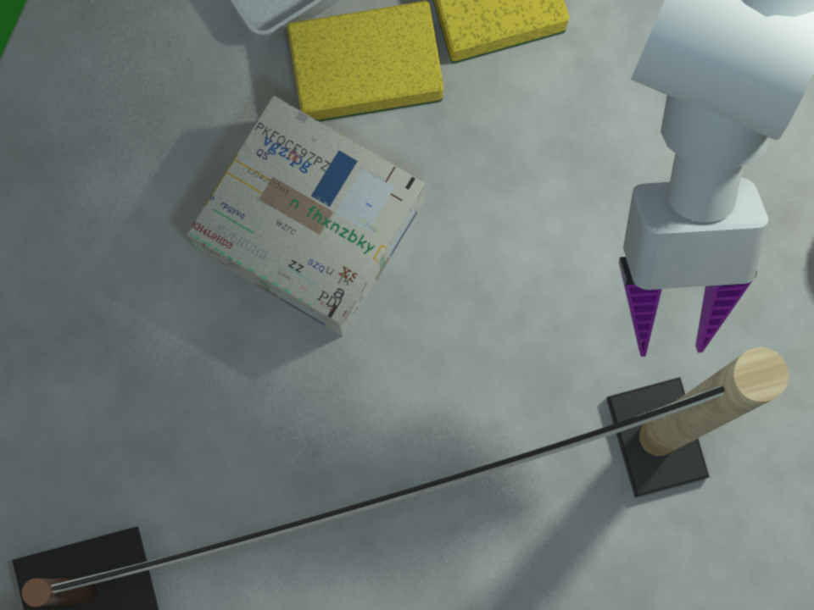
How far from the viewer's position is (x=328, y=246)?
1.396 meters

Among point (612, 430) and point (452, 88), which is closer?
point (612, 430)

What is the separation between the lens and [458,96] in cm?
148.5

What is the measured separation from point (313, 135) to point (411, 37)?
11.9 cm

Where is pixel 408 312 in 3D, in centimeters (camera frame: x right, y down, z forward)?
(0.1, 0.6, 145.9)

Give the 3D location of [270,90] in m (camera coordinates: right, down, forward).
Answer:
(-0.109, -0.172, 1.487)

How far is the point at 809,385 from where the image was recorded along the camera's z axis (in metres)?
1.449

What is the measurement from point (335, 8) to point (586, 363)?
35.1 centimetres

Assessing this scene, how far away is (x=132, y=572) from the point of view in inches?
50.03

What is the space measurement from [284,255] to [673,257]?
0.339 metres

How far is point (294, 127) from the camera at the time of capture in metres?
1.409

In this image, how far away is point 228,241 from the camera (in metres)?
1.396

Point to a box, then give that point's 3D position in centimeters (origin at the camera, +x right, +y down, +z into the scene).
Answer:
(308, 215), at (-7.5, -6.8, 139.9)

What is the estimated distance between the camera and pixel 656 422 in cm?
132.8

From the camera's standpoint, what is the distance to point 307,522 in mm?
1252

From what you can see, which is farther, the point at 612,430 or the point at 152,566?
the point at 152,566

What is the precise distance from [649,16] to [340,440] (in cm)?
42.3
